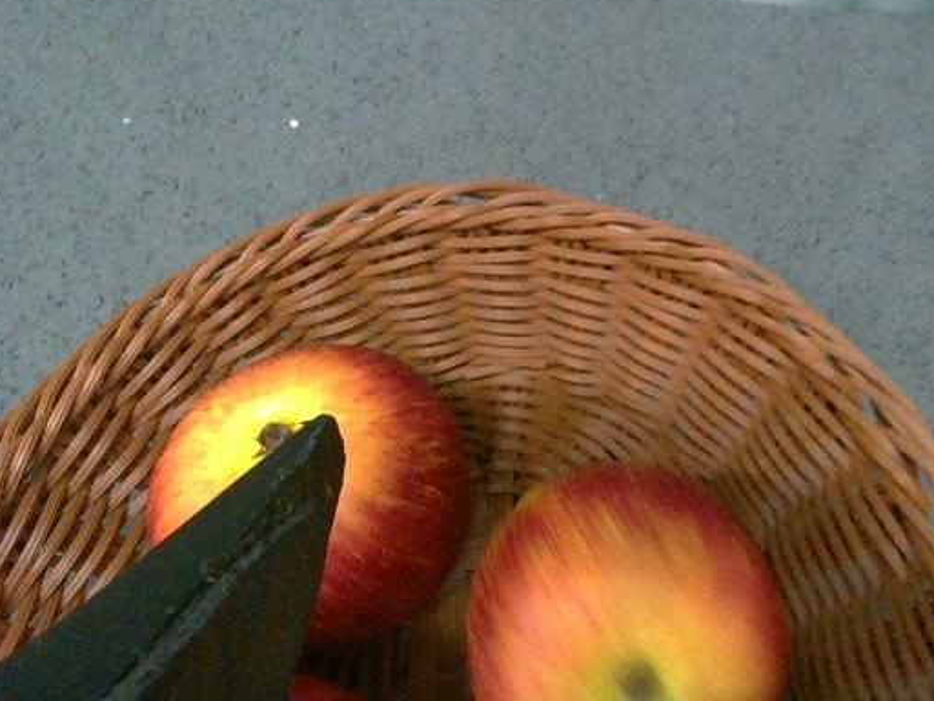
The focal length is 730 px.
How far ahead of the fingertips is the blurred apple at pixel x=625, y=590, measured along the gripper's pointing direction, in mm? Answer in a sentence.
The approach-axis offset between the TCP and the blurred apple at pixel x=625, y=590 is 10 millimeters.
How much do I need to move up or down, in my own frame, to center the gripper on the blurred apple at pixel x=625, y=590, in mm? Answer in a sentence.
The up/down offset of the blurred apple at pixel x=625, y=590 from the tool axis, in the tool frame, is 49 millimeters down.
